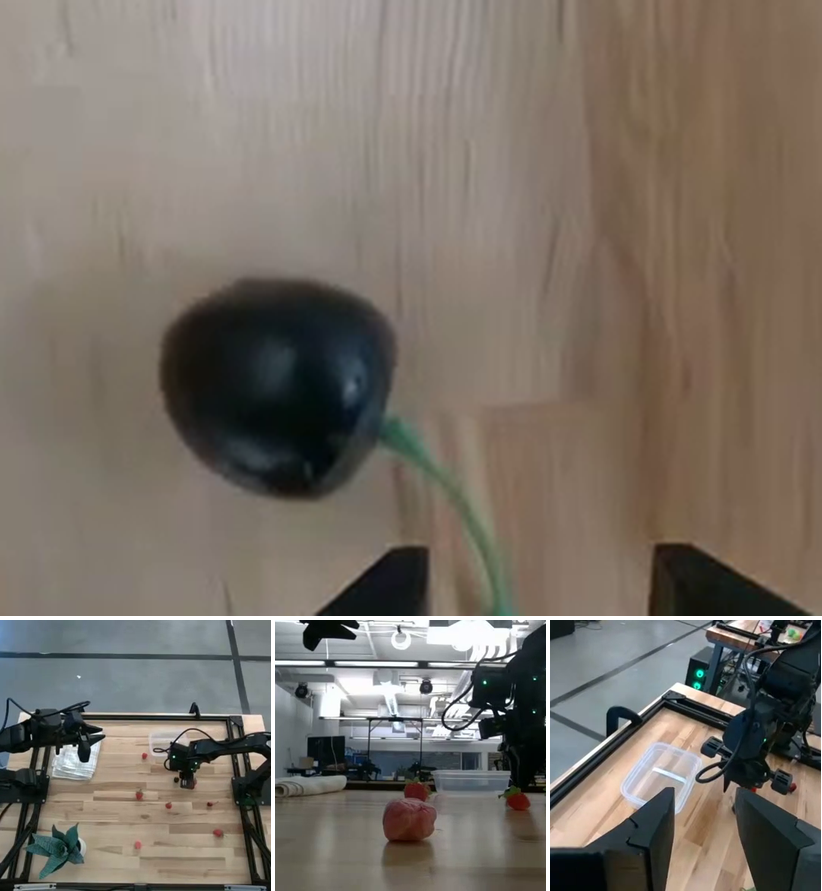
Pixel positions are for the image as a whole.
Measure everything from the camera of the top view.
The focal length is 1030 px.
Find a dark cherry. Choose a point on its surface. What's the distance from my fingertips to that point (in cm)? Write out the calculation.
Where the fingertips would meet: pixel (552, 590), depth: about 10.9 cm
Dark cherry: pixel (280, 386), depth: about 10.9 cm
Forward = object depth - fingertip depth = 10.9 - 10.9 = 0.0 cm
Right of the fingertips: about -2.9 cm
Down from the fingertips: about -2.2 cm
Distance = sqrt(forward^2 + right^2 + down^2) = sqrt(0.0^2 + (-2.9)^2 + (-2.2)^2) = 3.6 cm
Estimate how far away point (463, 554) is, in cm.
12.6
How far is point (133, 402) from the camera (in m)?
0.122
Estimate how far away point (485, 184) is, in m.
0.119
